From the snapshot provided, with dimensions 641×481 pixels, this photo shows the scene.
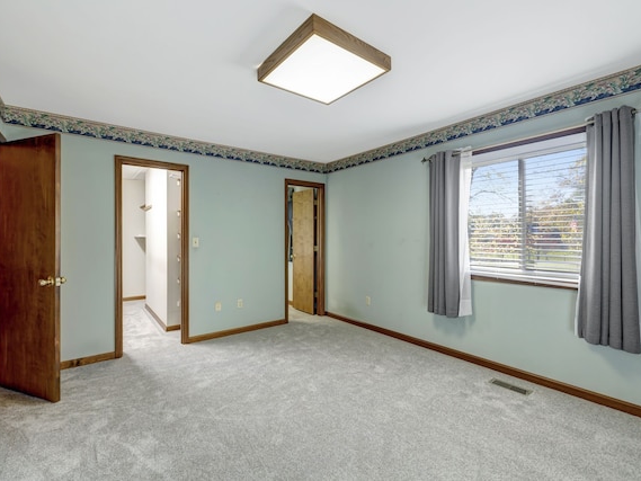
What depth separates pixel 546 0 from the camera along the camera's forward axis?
1.64 metres

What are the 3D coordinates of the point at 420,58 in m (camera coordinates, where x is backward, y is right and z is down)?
(-2.12, 0.64, -1.17)

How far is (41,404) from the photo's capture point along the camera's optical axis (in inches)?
93.7

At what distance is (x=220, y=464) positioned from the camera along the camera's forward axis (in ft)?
5.90

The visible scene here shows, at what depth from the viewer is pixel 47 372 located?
241 centimetres

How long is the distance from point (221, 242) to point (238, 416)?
2284 mm

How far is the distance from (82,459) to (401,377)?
235cm

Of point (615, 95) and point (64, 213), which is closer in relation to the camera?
point (615, 95)

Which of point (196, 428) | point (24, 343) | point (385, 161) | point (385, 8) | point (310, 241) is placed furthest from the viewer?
point (310, 241)

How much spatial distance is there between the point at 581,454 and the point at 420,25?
2.60 metres

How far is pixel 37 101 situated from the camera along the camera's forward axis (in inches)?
107

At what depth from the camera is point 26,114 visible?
290 centimetres

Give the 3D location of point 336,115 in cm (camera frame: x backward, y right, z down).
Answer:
(-309, 14, -118)

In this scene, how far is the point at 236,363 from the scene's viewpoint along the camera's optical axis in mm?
3225

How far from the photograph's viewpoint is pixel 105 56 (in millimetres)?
2034

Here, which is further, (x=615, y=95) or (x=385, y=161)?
(x=385, y=161)

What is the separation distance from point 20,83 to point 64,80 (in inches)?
15.0

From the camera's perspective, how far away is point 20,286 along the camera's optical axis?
8.28 feet

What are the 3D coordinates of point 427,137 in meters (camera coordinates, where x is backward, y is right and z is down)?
(-3.66, 1.18, -1.13)

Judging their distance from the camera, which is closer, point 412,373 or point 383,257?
point 412,373

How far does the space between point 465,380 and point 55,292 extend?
3398mm

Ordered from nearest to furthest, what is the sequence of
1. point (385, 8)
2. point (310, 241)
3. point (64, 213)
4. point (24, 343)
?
point (385, 8), point (24, 343), point (64, 213), point (310, 241)

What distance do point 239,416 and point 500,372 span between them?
237 cm
